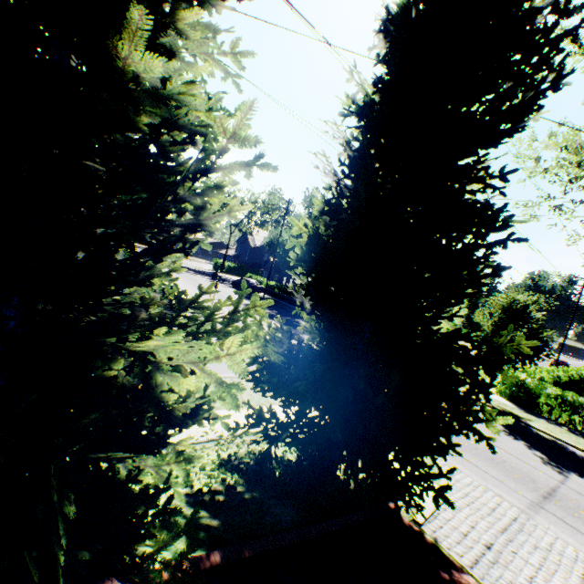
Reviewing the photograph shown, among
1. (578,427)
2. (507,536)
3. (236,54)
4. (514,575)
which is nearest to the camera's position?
(236,54)

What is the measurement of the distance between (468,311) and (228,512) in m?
87.5

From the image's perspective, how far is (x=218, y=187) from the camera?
264 centimetres

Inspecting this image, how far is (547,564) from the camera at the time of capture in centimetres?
574

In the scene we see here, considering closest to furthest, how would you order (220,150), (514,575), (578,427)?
1. (220,150)
2. (514,575)
3. (578,427)

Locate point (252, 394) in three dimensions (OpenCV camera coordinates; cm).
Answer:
(-127, 329, 936)

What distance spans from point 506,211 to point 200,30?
5051 mm

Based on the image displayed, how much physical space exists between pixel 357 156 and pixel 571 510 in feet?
35.9

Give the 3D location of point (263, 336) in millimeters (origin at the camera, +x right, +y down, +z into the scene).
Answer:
(-627, 965, 6367)

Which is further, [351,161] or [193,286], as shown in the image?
[193,286]

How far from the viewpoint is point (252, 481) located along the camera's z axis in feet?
17.8

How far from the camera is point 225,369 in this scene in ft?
36.4

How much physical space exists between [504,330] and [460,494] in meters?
11.7

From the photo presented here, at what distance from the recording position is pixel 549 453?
1147cm

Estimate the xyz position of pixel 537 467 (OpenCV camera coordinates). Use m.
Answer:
(8.40, 6.00, 9.97)

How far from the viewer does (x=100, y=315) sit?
3.55 meters

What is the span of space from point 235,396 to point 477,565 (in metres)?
6.31

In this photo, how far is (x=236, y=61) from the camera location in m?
2.93

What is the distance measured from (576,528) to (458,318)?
6175 millimetres

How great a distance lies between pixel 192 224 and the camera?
306 cm

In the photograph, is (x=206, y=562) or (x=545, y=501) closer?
(x=206, y=562)

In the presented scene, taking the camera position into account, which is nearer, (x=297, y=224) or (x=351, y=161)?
(x=351, y=161)

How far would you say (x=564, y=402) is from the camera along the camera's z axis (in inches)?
621
